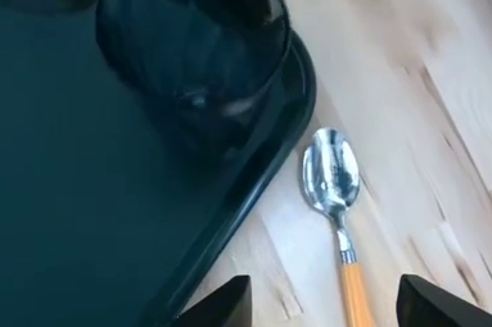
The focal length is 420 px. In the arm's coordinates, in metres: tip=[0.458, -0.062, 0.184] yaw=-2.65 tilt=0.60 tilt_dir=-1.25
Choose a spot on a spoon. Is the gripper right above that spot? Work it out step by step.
Spoon: at (343, 253)
Going straight down, the gripper lands at: (271, 310)
Error right in the image ≈ 0.051 m
Error up in the image ≈ 0.040 m
Image right, in the arm's axes = (cos(yaw), sin(yaw)) = (cos(-2.65), sin(-2.65)) = (-0.882, -0.472)
Image up, in the arm's axes = (-sin(yaw), cos(yaw)) = (0.472, -0.882)
Move = error right × image right + error up × image up = 0.051 × (-0.882, -0.472) + 0.040 × (0.472, -0.882) = (-0.026, -0.059) m
Target = tip + move = (0.458, -0.062) + (-0.026, -0.059) = (0.432, -0.121) m
Length of the move = √((-0.026)² + (-0.059)²) = 0.064 m
Lined up (within 0.02 m)? 0.064 ≥ 0.02, so no
